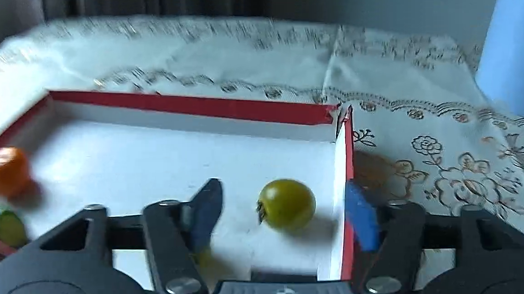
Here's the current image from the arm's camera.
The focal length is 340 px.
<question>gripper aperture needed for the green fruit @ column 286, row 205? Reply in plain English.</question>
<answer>Measured across, the green fruit @ column 286, row 205 comes to 3.6 cm.</answer>
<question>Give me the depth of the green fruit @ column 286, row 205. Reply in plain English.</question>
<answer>The z-distance from the camera to the green fruit @ column 286, row 205 is 20.5 cm.</answer>
